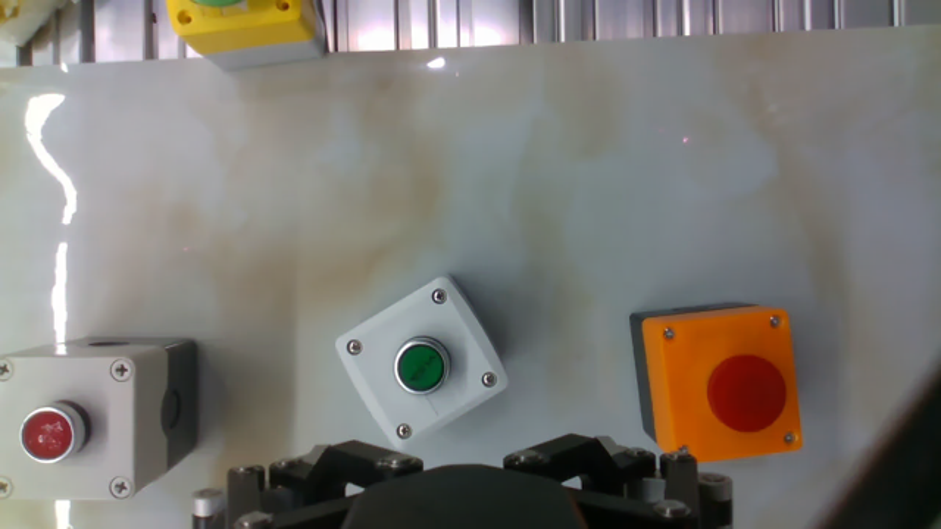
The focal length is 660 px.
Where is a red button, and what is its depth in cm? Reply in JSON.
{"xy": [746, 381], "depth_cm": 34.1}
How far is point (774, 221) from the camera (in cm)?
42.7
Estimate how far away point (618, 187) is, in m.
0.425
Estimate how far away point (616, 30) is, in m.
0.428
